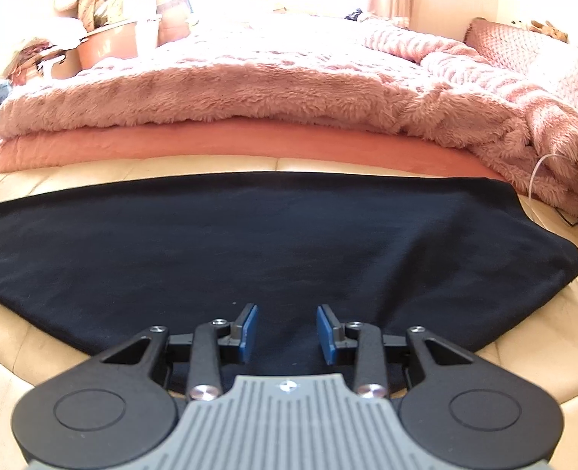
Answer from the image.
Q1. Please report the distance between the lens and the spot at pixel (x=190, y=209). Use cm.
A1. Roughly 26 centimeters.

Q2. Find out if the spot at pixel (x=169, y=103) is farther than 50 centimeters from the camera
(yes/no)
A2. No.

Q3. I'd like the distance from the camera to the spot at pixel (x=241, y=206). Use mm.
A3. Roughly 269 millimeters.

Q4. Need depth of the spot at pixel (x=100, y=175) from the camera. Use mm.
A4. Roughly 338 millimeters.

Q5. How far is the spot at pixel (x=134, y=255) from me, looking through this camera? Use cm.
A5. Roughly 22 centimeters.

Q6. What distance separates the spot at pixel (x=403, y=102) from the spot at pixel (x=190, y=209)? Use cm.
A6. Roughly 35 centimeters.

